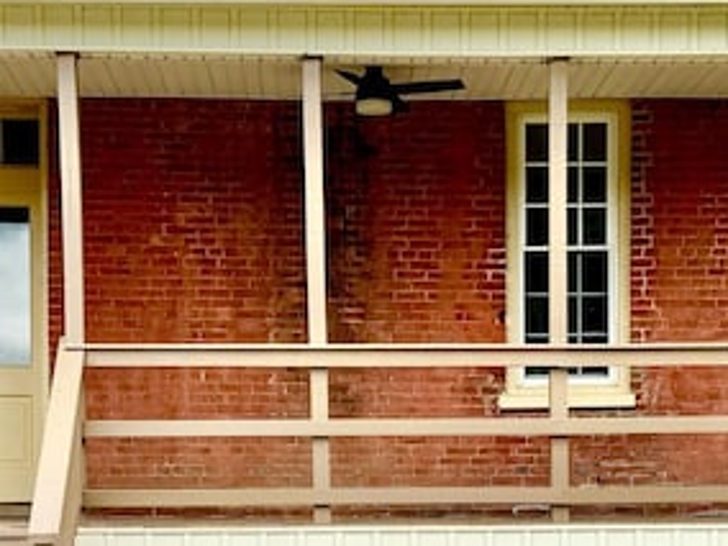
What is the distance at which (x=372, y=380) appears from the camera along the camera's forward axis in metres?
7.88

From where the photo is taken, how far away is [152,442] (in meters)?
7.80

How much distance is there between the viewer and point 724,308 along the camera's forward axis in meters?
7.95

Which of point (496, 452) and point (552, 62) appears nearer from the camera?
point (552, 62)

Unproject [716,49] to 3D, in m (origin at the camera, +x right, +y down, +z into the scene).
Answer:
(1.83, -1.16, 6.37)

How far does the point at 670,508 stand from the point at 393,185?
2.76 metres

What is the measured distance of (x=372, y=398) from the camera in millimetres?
7899

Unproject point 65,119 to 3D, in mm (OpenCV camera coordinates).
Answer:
(-1503, -774, 6115)

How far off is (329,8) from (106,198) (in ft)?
7.49

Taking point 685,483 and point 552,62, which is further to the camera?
point 685,483

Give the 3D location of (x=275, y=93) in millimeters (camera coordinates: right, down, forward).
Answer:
(-562, -1139, 7731)

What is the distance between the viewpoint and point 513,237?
7929 millimetres

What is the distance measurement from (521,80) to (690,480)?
2870mm

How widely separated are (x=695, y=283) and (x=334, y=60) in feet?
9.87

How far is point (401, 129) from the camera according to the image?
26.0 ft

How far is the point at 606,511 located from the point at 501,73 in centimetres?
293

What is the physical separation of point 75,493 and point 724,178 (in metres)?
4.62

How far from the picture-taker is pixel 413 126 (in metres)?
7.93

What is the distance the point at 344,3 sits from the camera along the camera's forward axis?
6176 millimetres

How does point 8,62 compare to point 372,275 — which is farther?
point 372,275

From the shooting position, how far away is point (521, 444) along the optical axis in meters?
8.01
